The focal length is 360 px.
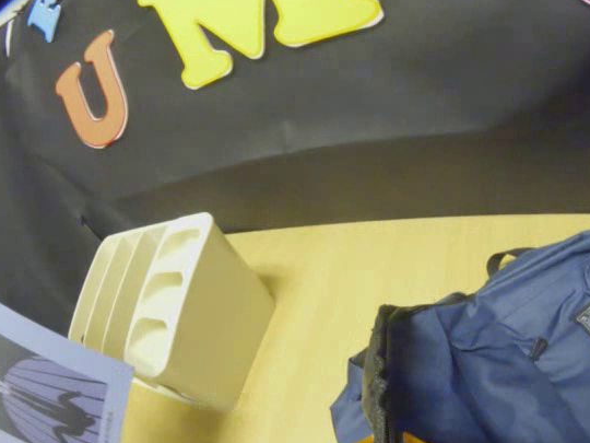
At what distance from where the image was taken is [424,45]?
363 mm

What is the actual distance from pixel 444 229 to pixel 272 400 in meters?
0.388

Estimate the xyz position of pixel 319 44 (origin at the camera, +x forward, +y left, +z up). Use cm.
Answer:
(42.5, -1.4, 26.9)

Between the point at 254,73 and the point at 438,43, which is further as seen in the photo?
the point at 254,73

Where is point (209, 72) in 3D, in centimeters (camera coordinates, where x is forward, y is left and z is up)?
(53.8, 15.3, 28.3)

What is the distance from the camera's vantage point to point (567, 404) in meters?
0.204

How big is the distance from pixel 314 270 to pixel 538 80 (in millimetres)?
457

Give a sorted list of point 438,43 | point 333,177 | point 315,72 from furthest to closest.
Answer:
point 333,177 → point 315,72 → point 438,43

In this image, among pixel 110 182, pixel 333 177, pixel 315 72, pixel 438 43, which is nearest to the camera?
pixel 438 43

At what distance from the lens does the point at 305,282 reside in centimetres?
57.5

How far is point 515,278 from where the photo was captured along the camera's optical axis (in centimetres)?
32.2

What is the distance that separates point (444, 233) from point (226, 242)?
0.324m

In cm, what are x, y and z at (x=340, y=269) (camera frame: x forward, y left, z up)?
(56.2, -7.2, -8.5)

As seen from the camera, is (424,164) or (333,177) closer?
(424,164)

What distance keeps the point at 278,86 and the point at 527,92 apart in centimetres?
32.7

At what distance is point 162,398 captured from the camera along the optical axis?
1.720 ft

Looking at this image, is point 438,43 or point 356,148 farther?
point 356,148

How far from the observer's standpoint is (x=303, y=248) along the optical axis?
25.61 inches

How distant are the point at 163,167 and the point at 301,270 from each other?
39.3cm

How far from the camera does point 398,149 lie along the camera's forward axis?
0.476m

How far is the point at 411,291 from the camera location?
0.461 metres

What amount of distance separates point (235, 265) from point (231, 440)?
0.273 metres

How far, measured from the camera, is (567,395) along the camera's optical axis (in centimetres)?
21.1
